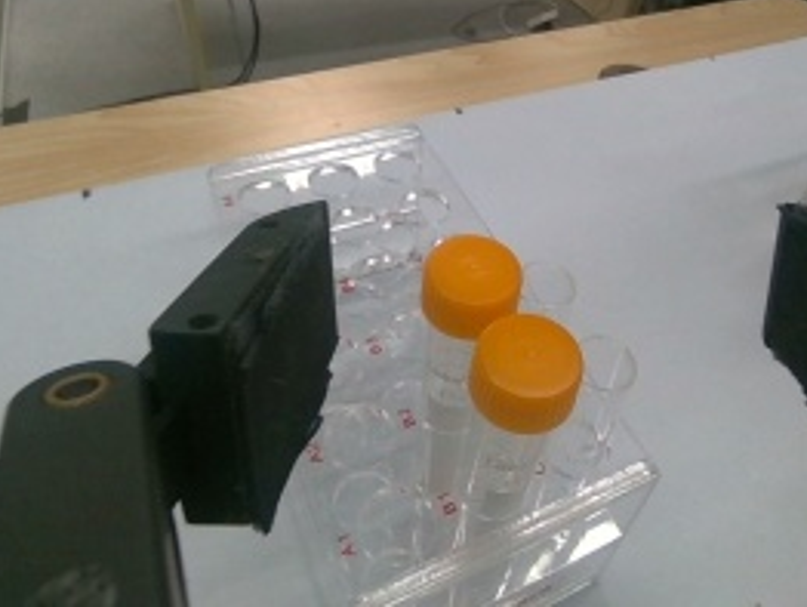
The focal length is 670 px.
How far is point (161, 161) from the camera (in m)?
0.372
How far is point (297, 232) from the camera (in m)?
0.090
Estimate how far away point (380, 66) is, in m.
0.464
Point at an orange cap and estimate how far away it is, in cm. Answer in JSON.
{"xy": [525, 368], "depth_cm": 12.2}
